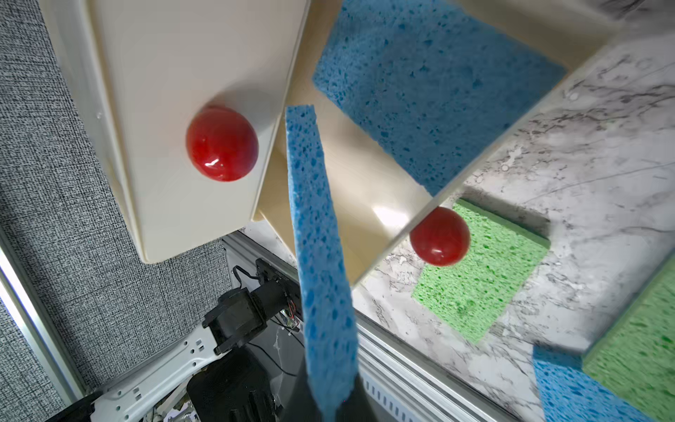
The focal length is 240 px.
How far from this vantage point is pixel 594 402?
0.590 ft

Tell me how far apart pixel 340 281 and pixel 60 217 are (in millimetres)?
668

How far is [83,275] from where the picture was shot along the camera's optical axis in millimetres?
516

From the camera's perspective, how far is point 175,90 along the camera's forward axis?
9.2 centimetres

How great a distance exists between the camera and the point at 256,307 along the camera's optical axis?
454 millimetres

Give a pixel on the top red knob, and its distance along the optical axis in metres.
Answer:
(222,144), 0.097 metres

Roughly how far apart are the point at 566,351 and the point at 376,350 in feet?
0.730

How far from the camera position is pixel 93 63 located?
2.88 inches

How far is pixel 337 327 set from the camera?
0.079 metres

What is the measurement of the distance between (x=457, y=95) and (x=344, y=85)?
7.4 cm

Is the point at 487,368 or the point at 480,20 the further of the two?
the point at 487,368

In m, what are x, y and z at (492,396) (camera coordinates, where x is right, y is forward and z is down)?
(0.174, 0.250, 0.190)

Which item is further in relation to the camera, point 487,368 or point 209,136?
point 487,368

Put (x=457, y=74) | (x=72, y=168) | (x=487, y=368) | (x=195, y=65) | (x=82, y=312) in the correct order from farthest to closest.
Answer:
(x=82, y=312), (x=72, y=168), (x=487, y=368), (x=457, y=74), (x=195, y=65)

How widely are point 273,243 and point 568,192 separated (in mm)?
453

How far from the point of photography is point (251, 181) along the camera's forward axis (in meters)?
0.159

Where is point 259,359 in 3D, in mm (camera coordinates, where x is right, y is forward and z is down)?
(-224, 762, 465)

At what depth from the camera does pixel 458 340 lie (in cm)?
26.0
